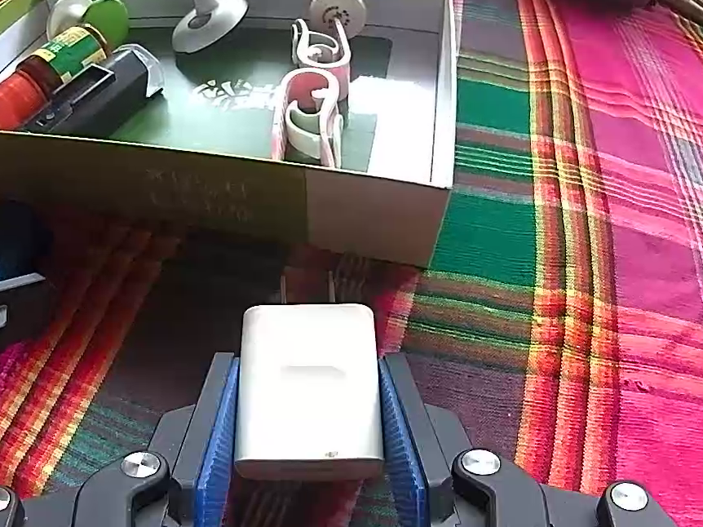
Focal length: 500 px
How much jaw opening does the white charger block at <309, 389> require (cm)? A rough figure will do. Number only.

3

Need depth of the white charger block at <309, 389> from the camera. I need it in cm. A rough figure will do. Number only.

11

